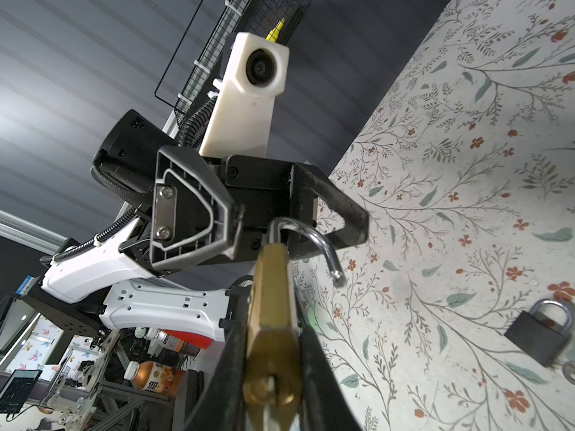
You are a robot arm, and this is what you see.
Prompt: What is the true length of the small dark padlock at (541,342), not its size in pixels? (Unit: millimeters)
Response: 50 mm

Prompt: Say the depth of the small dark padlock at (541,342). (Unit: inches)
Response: 8.6 in

